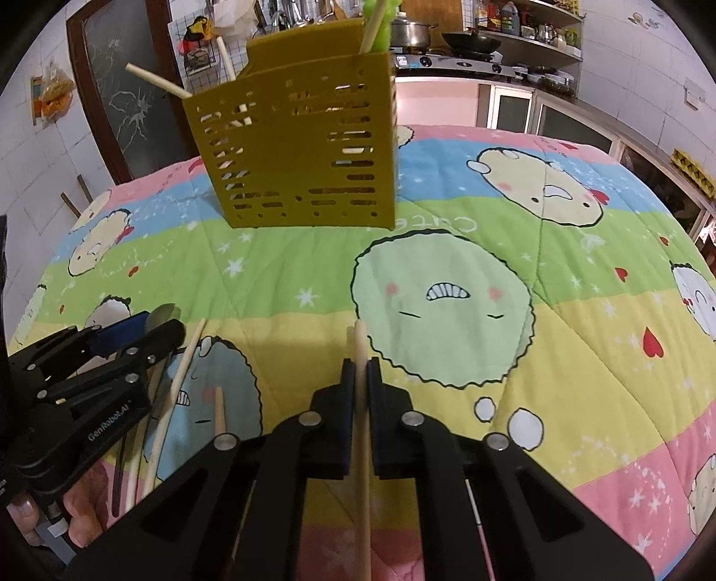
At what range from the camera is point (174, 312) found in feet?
0.536

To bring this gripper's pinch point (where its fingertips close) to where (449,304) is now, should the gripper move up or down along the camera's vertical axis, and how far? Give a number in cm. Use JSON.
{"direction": "up", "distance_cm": 3.0}

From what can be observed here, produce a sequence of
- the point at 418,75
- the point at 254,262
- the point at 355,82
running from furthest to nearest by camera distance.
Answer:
the point at 418,75 > the point at 254,262 > the point at 355,82

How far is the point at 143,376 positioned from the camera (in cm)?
10.5

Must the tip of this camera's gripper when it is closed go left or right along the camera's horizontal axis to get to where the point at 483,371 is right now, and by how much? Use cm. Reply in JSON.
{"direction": "right", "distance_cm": 6.3}

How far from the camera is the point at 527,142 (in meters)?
0.290

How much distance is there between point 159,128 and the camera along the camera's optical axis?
101.6 cm

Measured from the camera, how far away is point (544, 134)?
1.053 m

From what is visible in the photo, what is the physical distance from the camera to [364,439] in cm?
10.4

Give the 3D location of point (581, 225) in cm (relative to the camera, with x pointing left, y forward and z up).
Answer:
(-20.0, 18.3, 6.1)

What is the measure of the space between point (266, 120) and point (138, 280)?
7.41 inches

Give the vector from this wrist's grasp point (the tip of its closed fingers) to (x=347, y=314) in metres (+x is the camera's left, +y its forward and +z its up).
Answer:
(0.008, 0.028, 0.024)

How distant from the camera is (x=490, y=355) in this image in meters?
0.134

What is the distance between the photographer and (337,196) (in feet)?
0.635

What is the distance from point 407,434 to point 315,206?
177 millimetres

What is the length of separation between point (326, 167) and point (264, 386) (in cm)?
14.6

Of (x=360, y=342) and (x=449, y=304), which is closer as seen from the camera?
(x=360, y=342)

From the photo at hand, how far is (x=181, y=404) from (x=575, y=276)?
0.900ft

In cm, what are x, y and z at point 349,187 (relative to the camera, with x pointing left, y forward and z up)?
(0.7, 18.9, 7.6)

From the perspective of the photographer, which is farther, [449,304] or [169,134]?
[169,134]

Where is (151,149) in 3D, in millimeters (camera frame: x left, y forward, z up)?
(1191, 1086, 826)

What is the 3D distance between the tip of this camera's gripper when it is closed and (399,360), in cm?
2.2

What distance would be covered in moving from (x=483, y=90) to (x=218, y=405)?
1.474 m

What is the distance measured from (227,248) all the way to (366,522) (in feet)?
0.702

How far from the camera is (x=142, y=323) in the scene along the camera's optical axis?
15.3cm

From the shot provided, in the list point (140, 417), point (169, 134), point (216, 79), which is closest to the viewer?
point (140, 417)

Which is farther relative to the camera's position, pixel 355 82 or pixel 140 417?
pixel 355 82
